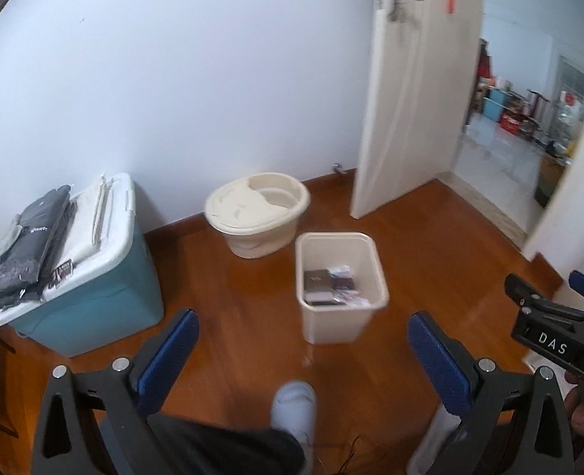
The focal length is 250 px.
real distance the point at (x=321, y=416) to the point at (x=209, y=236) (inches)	31.7
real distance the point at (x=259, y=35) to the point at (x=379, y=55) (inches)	16.1
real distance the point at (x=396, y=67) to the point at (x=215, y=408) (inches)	47.6
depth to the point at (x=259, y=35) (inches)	25.7
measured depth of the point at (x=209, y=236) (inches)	40.8
